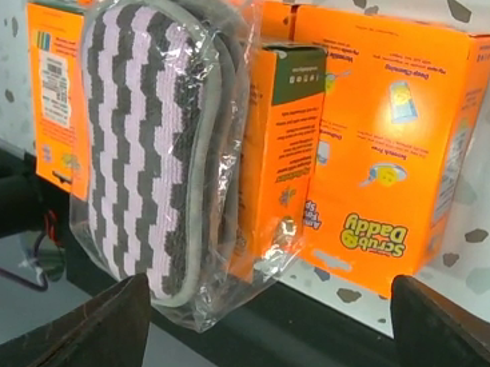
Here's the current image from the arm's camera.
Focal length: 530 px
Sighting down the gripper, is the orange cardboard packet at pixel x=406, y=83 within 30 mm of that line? no
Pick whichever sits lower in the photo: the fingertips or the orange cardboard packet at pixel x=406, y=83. the fingertips
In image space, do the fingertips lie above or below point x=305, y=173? below
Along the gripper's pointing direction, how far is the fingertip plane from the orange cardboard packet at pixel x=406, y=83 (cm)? 14.2 cm
